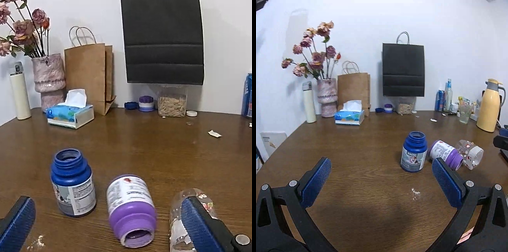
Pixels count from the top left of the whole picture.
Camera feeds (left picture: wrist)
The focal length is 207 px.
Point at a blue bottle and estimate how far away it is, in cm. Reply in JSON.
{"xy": [73, 183], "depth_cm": 27.8}
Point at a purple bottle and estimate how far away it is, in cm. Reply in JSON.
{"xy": [132, 211], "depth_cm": 23.5}
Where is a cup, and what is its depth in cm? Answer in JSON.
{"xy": [180, 240], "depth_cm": 19.4}
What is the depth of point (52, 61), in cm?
73.5
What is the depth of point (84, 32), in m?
0.739
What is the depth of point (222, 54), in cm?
61.0
